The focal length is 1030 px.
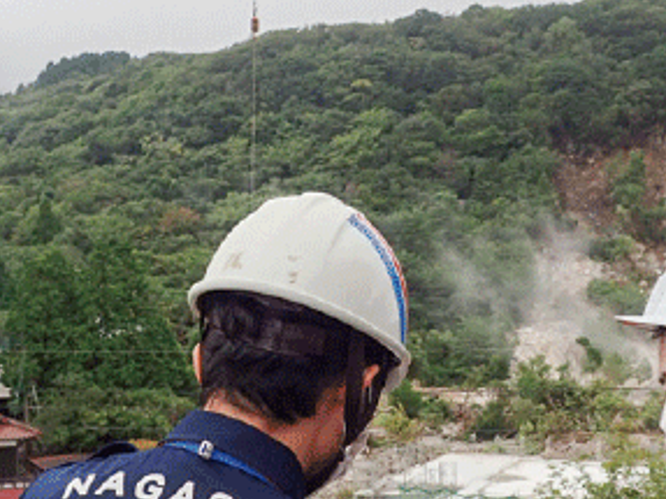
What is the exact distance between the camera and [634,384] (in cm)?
4071

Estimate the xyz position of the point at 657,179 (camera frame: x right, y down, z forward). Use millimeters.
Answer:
(22249, -4747, 70200)

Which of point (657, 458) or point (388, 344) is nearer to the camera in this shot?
point (388, 344)

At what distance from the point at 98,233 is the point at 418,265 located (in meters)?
18.0

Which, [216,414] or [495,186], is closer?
[216,414]

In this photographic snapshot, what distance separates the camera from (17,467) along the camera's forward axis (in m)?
33.7

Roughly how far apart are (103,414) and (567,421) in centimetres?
1662

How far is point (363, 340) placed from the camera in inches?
50.7

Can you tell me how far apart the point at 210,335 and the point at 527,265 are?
202ft

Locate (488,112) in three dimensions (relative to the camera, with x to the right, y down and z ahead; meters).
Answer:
(11.30, -9.72, 75.65)

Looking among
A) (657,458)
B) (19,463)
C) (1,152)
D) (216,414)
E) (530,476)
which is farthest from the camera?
(1,152)

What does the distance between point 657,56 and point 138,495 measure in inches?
3141

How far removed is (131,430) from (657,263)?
3959cm

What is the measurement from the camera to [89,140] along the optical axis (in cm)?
8088

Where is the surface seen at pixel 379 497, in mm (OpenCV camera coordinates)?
(1270, 6844, 27915)

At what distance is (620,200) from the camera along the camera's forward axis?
6788cm

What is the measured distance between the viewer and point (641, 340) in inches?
2148

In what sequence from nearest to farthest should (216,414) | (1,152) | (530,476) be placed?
(216,414)
(530,476)
(1,152)

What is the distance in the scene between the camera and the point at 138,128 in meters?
81.0

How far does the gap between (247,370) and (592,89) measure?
75.7 m

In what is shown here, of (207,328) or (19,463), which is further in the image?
(19,463)

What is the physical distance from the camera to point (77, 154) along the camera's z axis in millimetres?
78329

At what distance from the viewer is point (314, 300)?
1.22 m
